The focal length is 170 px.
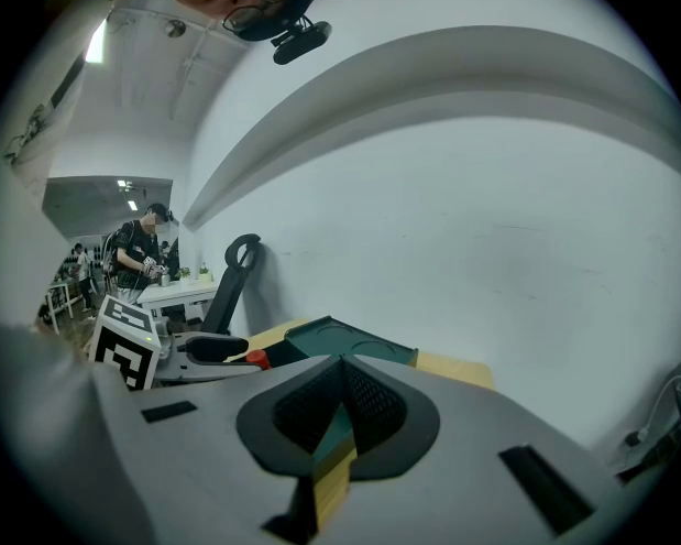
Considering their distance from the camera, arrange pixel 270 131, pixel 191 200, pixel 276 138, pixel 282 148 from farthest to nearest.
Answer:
pixel 191 200 > pixel 282 148 > pixel 276 138 > pixel 270 131

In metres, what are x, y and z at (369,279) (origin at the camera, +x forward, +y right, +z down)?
(0.456, 0.079, 0.018)

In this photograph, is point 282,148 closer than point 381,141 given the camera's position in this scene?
No

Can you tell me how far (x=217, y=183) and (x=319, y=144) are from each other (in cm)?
86.7

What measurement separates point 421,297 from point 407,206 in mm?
228

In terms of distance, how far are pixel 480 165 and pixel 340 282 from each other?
1.578 feet

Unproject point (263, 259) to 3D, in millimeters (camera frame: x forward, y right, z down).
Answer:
(756, -371, -64)

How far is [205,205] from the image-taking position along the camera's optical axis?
127.7 centimetres

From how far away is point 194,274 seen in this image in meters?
1.947

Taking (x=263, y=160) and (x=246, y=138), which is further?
(x=263, y=160)

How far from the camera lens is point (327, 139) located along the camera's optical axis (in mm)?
489

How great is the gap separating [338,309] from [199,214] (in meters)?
2.046

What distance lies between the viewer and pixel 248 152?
639mm

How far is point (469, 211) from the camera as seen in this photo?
30.0 centimetres

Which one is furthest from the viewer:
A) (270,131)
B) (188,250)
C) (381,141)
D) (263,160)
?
(188,250)

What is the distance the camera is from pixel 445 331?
35.1cm

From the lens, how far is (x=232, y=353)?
0.207m

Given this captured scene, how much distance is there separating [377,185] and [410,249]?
0.639 ft

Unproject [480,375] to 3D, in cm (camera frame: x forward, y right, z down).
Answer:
(26.7, 31.0, 22.9)

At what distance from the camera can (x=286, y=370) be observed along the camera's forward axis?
0.270ft

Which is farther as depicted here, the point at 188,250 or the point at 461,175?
the point at 188,250

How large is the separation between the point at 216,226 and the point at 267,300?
3.146 feet

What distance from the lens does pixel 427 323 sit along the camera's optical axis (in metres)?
0.374
